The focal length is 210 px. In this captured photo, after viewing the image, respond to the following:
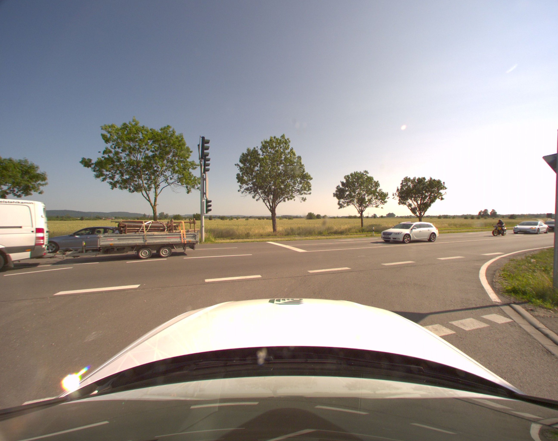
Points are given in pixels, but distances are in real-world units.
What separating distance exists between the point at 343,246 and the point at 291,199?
2003 cm

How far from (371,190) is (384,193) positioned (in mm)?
2768

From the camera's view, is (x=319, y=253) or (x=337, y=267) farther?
(x=319, y=253)

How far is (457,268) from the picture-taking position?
6801mm

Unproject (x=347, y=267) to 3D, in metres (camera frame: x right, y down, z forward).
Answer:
(2.15, 1.59, 7.01)

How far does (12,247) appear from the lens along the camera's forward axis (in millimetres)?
6621

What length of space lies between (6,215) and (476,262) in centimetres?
1615

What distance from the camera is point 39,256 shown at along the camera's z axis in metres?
7.06

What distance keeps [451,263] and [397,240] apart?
7.48m

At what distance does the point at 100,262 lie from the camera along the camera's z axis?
320 inches

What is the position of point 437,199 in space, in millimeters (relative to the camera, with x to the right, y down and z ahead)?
(27172, -3376, 36813)

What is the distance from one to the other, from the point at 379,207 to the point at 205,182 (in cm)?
2809

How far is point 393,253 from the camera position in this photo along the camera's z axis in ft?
32.5

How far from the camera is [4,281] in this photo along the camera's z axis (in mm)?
5493

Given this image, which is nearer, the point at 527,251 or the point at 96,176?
the point at 527,251

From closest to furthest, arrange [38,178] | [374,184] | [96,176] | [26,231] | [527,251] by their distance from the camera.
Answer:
[26,231] → [527,251] → [96,176] → [38,178] → [374,184]

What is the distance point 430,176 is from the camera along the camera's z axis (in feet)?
118

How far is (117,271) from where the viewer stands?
6606 millimetres

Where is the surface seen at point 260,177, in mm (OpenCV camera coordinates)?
(-2689, -4904, 24964)

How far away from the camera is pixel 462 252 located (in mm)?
10161

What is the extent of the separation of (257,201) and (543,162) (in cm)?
2886

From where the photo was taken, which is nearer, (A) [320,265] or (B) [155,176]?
(A) [320,265]

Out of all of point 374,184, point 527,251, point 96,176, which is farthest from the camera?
point 374,184
